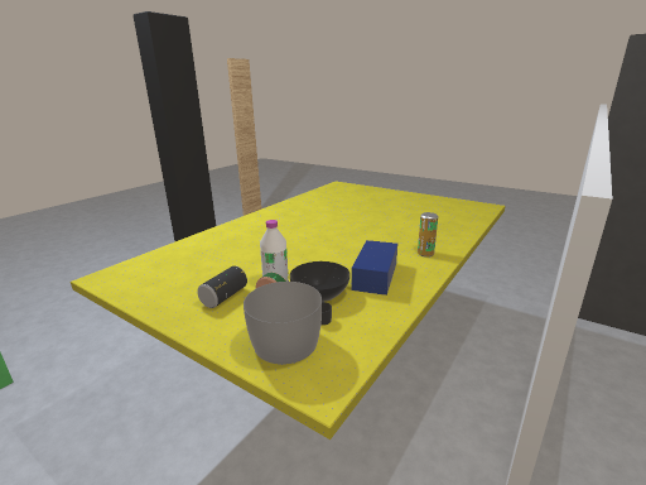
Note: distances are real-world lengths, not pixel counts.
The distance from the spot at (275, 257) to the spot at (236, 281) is 11.8 cm.
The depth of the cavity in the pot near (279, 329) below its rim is 10.0 cm.
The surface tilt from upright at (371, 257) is 90 deg.
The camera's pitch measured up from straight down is 67 deg.
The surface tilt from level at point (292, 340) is 85 deg.
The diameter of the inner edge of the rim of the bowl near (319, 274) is 15.3 cm.
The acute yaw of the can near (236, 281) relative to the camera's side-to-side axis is 62 deg.
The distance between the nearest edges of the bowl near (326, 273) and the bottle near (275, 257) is 1.9 cm.
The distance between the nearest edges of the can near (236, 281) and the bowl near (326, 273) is 11.9 cm.
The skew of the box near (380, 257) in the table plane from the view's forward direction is 18 deg.
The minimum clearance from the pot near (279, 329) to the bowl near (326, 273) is 6.1 cm.
